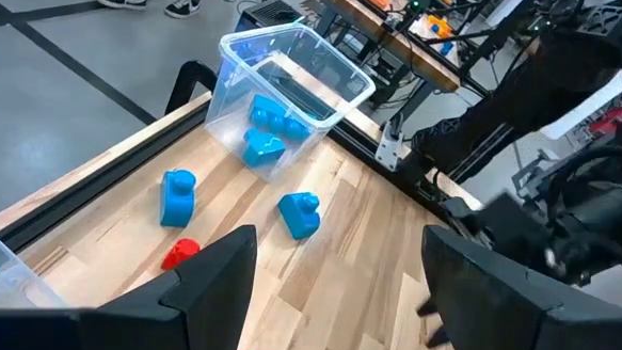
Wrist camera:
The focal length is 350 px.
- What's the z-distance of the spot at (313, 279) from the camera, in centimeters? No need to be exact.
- 47 cm.
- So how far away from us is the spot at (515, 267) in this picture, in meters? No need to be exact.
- 0.08 m.
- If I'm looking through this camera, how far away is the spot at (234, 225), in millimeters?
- 462 mm.
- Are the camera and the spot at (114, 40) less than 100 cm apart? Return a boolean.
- False
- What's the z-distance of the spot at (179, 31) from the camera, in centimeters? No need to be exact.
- 234 cm.
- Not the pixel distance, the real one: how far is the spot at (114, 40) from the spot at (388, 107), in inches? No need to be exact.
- 82 in.
